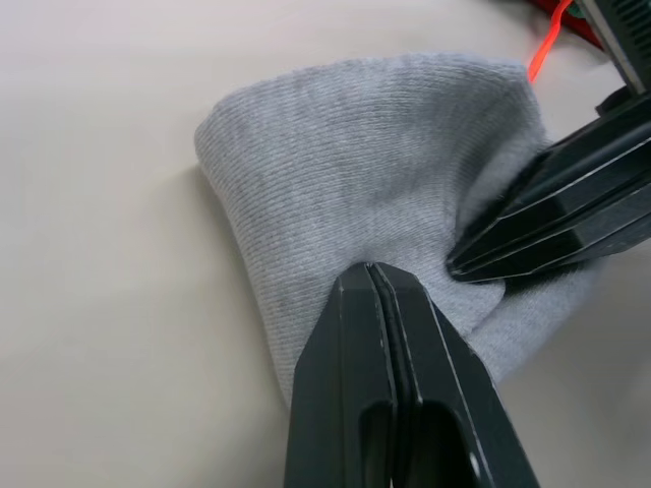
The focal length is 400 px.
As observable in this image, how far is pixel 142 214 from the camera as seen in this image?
100 millimetres

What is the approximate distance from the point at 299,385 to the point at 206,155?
2.11 inches

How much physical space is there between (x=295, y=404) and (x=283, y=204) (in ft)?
0.13

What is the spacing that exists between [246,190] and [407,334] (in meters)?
0.04

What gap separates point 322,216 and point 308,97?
0.03 m

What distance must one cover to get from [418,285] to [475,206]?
49mm

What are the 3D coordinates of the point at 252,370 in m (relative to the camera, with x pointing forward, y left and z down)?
(0.091, 0.017, 0.029)

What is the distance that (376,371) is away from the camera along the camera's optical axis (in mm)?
60

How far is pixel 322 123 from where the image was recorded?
8.8cm

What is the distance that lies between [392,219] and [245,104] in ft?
0.15

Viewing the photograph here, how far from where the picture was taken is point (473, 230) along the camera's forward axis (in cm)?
11.5

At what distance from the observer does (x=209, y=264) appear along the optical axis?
9.9cm

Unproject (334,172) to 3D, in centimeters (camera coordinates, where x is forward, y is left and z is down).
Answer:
(8.8, -0.2, -1.6)

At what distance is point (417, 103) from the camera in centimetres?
9.8

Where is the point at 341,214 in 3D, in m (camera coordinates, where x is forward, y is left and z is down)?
(0.090, -0.004, -0.006)

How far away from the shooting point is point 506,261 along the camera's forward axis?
0.360 ft

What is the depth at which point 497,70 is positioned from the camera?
10.4cm

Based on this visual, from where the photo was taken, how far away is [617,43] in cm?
11.2
